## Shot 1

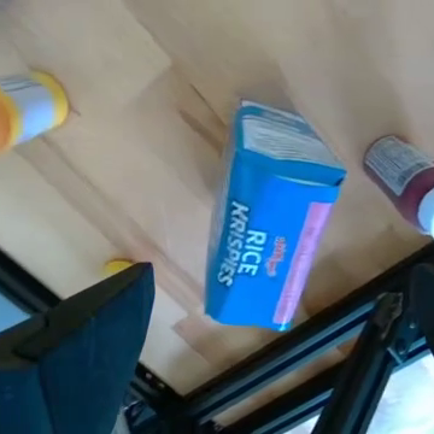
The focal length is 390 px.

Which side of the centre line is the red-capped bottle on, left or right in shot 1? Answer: right
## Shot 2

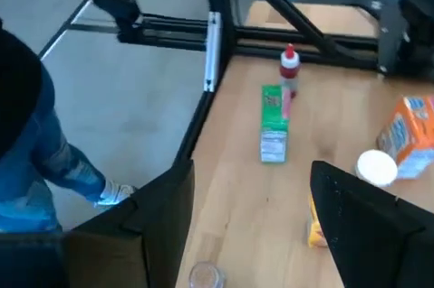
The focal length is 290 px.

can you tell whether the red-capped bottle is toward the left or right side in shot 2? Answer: right
